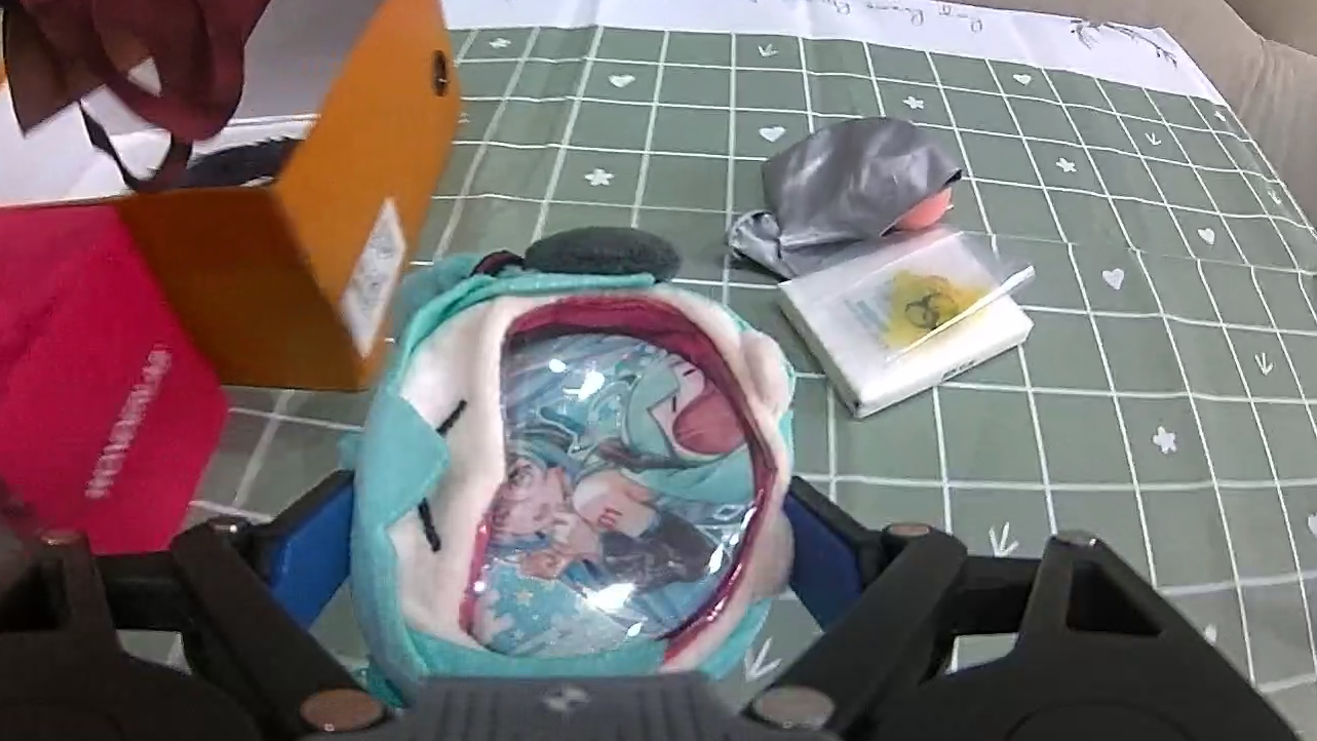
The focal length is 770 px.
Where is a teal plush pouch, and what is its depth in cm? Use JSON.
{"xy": [582, 466], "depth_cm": 13.2}
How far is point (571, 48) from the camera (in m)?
0.490
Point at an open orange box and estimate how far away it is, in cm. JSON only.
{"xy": [335, 189], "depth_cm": 27.7}
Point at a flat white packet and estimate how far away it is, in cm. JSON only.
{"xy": [899, 334], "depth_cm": 28.8}
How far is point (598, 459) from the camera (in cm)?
13.3
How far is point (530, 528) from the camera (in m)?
0.125
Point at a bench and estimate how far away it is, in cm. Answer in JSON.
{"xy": [942, 106], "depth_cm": 42.1}
